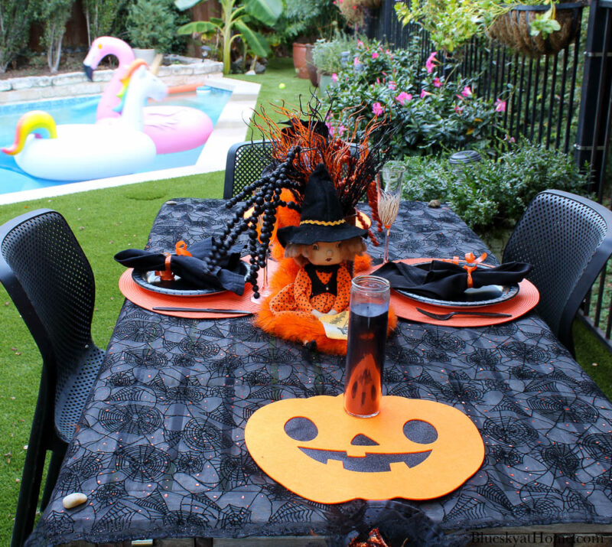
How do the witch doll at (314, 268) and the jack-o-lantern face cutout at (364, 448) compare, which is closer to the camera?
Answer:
jack-o-lantern face cutout
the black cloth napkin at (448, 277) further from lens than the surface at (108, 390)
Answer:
yes
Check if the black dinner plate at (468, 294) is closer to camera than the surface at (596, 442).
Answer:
no
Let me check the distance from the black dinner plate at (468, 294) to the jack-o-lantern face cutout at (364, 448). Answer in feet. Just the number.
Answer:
2.2
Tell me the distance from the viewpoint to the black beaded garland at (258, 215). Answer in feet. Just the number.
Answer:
6.8
